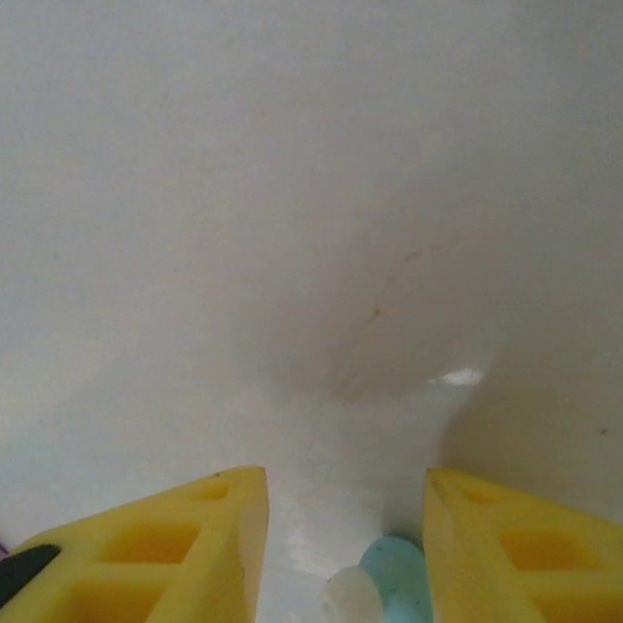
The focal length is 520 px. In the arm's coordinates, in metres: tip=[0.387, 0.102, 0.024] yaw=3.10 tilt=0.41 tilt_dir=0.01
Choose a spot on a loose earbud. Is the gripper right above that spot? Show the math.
Loose earbud: pixel (394, 573)
Going straight down, the gripper lands at: (364, 456)
Offset right in the image ≈ 0.011 m
Offset up in the image ≈ -0.017 m
Image right, in the arm's axes = (cos(yaw), sin(yaw)) = (cos(3.10), sin(3.10)) = (-0.999, 0.042)
Image up, in the arm's axes = (-sin(yaw), cos(yaw)) = (-0.042, -0.999)
Move = offset right × image right + offset up × image up = 0.011 × (-0.999, 0.042) + (-0.017) × (-0.042, -0.999) = (-0.010, 0.017) m
New position = tip + move = (0.387, 0.102) + (-0.010, 0.017) = (0.377, 0.119) m
Distance to move = √((-0.010)² + 0.017²) = 0.01972 m
Lined up (within 0.02 m)? 0.01972 < 0.02, so yes
